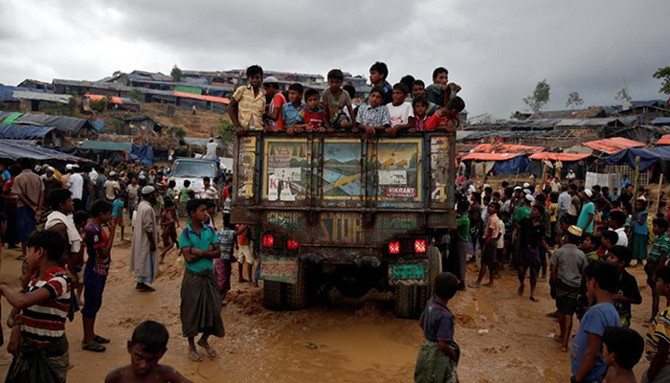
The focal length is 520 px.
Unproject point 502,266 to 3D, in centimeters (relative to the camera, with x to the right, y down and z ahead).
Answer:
(357, 160, 1100)

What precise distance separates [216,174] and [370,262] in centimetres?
1387

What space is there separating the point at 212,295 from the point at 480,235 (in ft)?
22.8

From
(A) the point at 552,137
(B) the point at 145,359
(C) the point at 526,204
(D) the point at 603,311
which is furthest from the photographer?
(A) the point at 552,137

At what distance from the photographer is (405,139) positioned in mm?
6219

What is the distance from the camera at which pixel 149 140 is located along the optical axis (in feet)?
123

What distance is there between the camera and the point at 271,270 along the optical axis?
6.32 meters

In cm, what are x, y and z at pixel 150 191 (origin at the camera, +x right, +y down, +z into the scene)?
(-273, 1, 765)

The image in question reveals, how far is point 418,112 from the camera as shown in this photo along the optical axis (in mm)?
6945

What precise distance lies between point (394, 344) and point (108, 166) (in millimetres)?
29185

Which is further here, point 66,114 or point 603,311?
point 66,114

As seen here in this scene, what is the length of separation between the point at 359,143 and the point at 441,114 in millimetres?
1058

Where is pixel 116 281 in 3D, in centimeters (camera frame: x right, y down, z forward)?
(-367, 152, 866)

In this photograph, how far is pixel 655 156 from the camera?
18.6 meters

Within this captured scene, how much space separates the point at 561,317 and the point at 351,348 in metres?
2.59

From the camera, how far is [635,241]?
11.3 m

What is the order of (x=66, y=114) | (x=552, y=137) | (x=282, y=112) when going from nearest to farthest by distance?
(x=282, y=112)
(x=552, y=137)
(x=66, y=114)

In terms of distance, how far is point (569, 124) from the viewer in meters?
35.3

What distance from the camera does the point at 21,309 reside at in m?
3.19

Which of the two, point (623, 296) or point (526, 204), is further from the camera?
point (526, 204)

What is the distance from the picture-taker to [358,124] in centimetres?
633

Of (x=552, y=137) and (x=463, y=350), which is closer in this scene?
(x=463, y=350)

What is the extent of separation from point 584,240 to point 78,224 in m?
5.99
